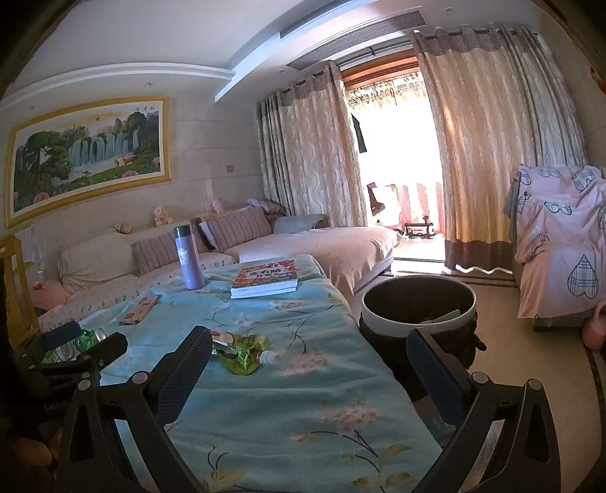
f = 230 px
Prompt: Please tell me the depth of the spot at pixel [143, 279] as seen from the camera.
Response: 135.7 cm.

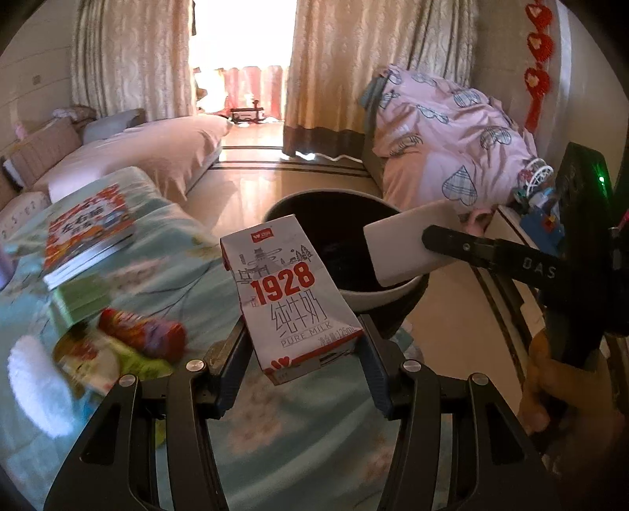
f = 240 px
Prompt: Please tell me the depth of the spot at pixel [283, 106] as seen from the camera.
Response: 263.5 cm.

